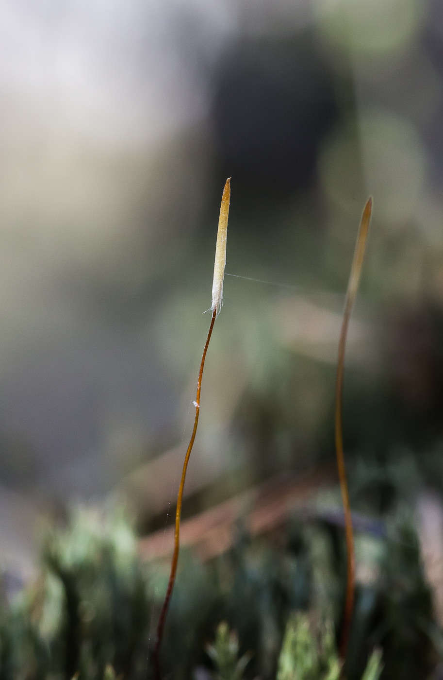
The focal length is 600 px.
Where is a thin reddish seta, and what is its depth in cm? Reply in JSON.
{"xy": [338, 420], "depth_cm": 4.7}
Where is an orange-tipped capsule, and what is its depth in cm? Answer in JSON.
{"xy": [221, 249], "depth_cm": 3.9}
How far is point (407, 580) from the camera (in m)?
0.061
